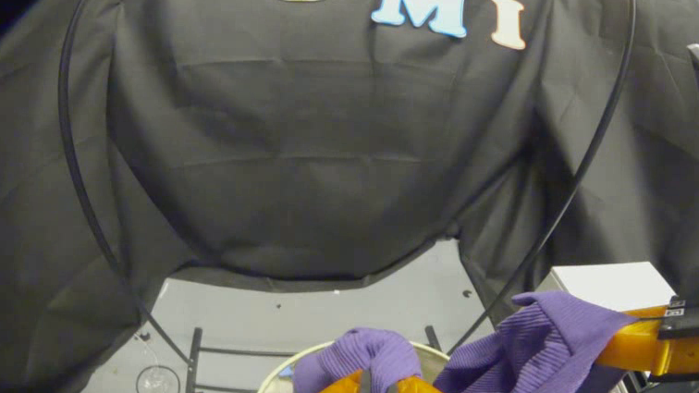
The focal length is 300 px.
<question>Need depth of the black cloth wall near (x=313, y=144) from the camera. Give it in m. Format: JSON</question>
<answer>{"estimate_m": 0.877}</answer>
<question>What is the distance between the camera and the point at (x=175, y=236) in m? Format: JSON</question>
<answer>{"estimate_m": 1.078}</answer>
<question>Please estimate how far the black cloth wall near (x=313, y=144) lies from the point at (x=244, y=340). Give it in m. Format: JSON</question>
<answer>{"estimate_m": 1.004}</answer>
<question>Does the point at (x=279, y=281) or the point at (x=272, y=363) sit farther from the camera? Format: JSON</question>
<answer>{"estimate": "point at (x=279, y=281)"}</answer>
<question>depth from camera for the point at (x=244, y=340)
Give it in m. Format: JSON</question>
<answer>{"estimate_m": 1.121}</answer>
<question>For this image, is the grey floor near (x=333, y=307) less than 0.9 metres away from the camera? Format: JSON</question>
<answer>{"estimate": false}</answer>
